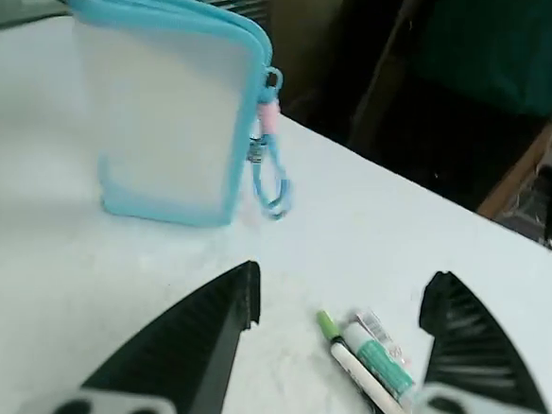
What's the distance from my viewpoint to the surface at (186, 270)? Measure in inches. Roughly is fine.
Approximately 14 inches.
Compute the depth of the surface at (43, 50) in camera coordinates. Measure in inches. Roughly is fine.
Approximately 23 inches.
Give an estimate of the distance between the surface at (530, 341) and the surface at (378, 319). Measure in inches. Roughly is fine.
Approximately 6 inches.
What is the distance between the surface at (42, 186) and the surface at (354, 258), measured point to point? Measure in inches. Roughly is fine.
Approximately 12 inches.
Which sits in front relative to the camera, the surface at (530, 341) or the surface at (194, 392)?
The surface at (194, 392).
